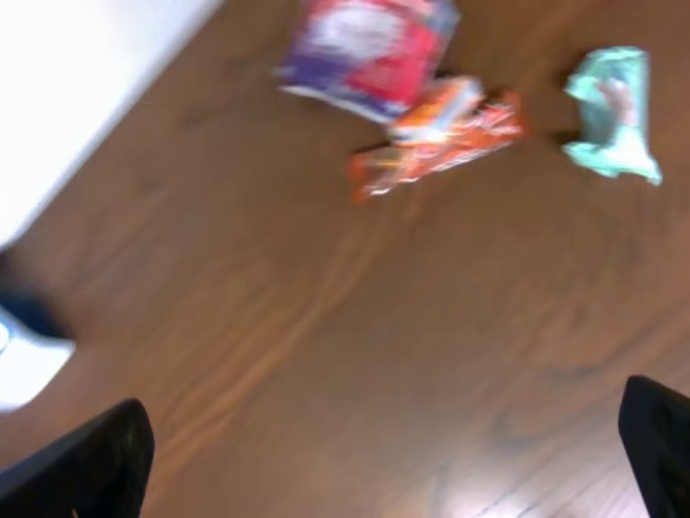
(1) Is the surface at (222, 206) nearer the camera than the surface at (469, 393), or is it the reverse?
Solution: surface at (469, 393)
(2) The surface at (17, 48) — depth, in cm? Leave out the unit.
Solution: 44.0
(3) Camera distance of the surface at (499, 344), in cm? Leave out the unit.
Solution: 41.5
